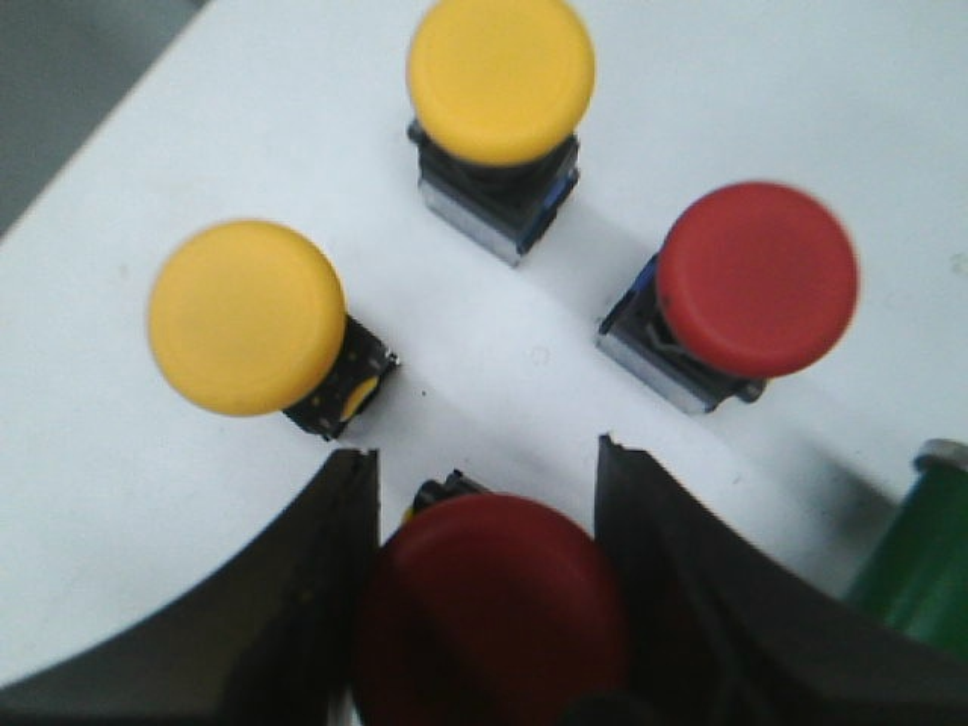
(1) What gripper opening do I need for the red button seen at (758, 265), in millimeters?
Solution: A grasp on the red button seen at (758, 265) requires a jaw opening of about 38 millimeters.
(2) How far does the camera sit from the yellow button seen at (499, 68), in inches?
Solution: Relative to the camera, the yellow button seen at (499, 68) sits at a depth of 6.0 inches.
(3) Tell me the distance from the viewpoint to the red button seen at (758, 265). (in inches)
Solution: From where the picture was taken, the red button seen at (758, 265) is about 5.7 inches away.
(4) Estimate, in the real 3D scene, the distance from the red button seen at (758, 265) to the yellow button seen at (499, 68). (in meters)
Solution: The straight-line distance between the red button seen at (758, 265) and the yellow button seen at (499, 68) is 0.065 meters.
